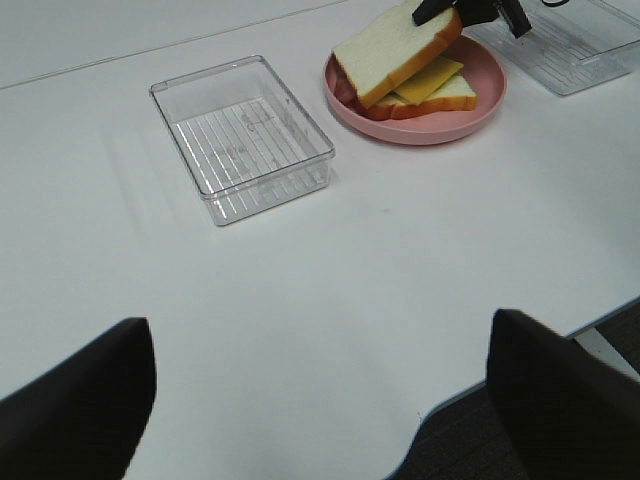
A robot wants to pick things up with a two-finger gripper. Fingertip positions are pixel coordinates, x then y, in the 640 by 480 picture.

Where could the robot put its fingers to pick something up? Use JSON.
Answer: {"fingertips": [[170, 175], [200, 164]]}

